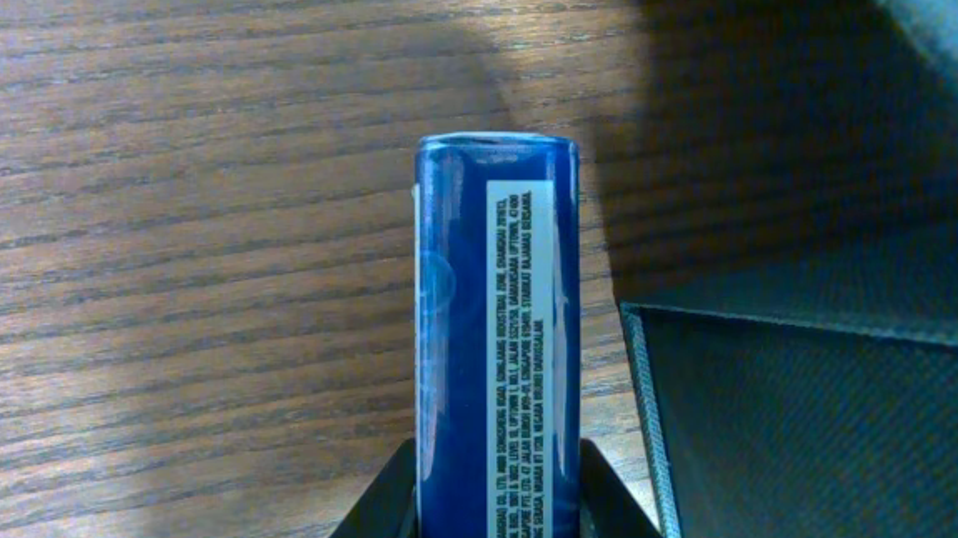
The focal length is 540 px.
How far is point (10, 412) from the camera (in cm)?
9.2
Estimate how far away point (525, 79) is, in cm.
10.7
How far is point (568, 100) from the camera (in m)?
0.109
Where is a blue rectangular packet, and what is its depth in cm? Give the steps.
Position in the image: (495, 194)
Opposite edges: (417, 355), (578, 353)
Size in the image = √((578 - 417)² + (355 - 353)²) = 161 px
Actual size ≈ 2.1 cm
Distance from the camera = focal length · actual size / size in the image = 540 · 2.1 / 161 = 7.0 cm
